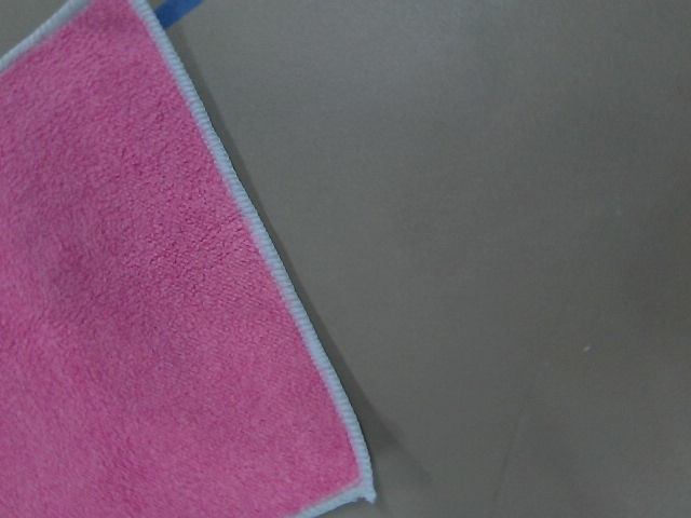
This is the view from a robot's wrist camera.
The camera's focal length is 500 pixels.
<question>Which object, the spot at pixel (431, 444) or the spot at pixel (29, 401), has more distance to the camera? Tell me briefly.</question>
<answer>Farther: the spot at pixel (29, 401)</answer>
<question>Depth reading at the spot at pixel (123, 414) in centimeters? Answer in a sentence.</question>
<answer>That's 22.2 centimetres.</answer>
<question>Tell me how far it is between the spot at pixel (529, 465) and the spot at pixel (300, 474). Report lengths in centimeters. Tell me briefly.</question>
<answer>Straight line: 9.0 centimetres.</answer>
<question>From the camera, how far is the spot at pixel (439, 378) in centimeters? Tell me briefly.</question>
<answer>About 19.3 centimetres.</answer>
<question>does the spot at pixel (300, 474) exceed 10 centimetres in distance from the camera</question>
<answer>yes</answer>
<question>Is the spot at pixel (534, 108) less than 12 centimetres from the camera?</question>
<answer>no</answer>
